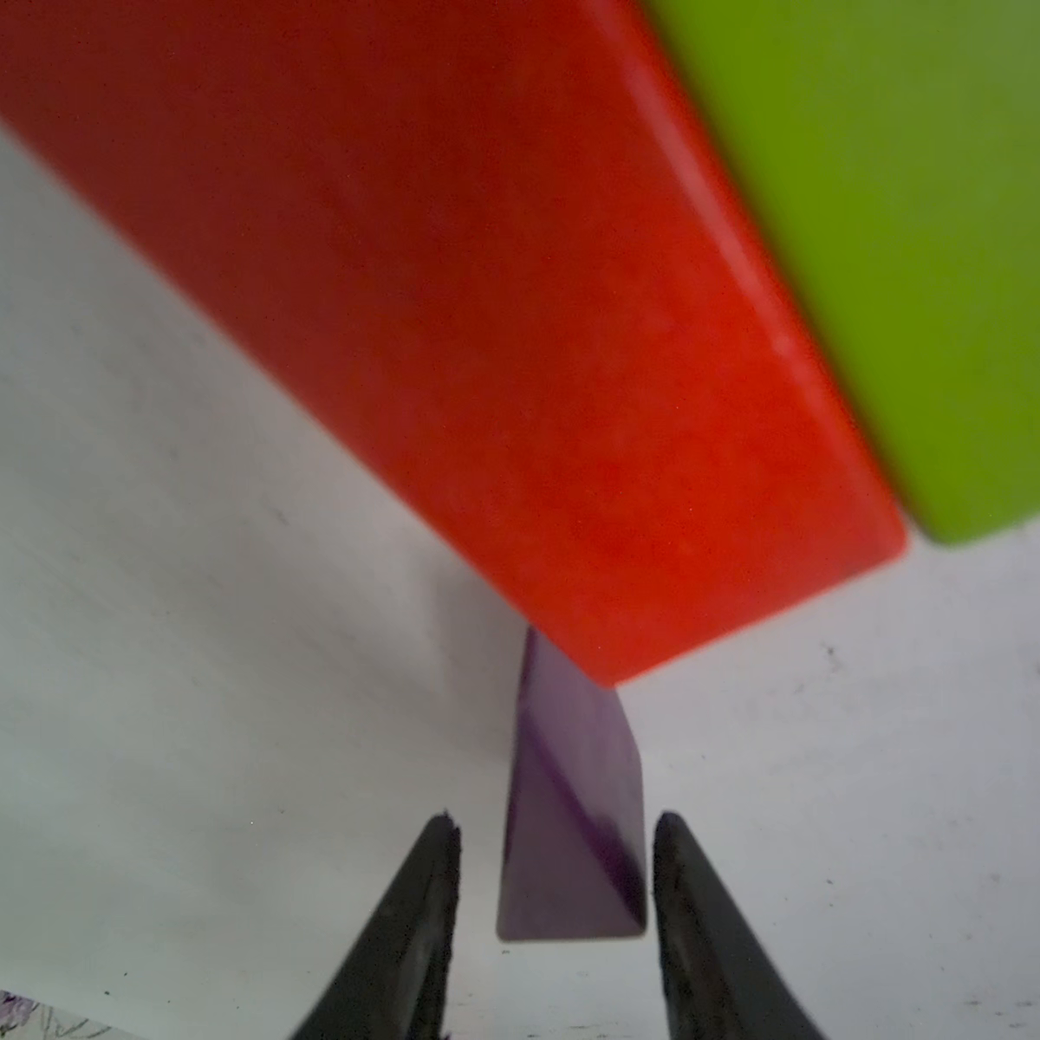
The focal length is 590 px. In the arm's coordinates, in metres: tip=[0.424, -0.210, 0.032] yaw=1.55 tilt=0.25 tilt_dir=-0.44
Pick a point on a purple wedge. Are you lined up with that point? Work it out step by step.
Purple wedge: at (574, 757)
Going straight down, the gripper lands at: (559, 842)
Error right in the picture ≈ 0.002 m
Error up in the picture ≈ 0.022 m
Picture right, in the arm's axes = (cos(yaw), sin(yaw)) = (cos(1.55), sin(1.55)) = (0.021, 1.000)
Picture up, in the arm's axes = (-sin(yaw), cos(yaw)) = (-1.000, 0.021)
Move = error right · picture right + error up · picture up = 0.002 · (0.021, 1.000) + 0.022 · (-1.000, 0.021) = (-0.022, 0.002) m
New position = tip + move = (0.424, -0.210) + (-0.022, 0.002) = (0.402, -0.208) m
Distance to move = √((-0.022)² + 0.002²) = 0.022 m
Lined up (within 0.02 m)? 0.022 ≥ 0.02, so no
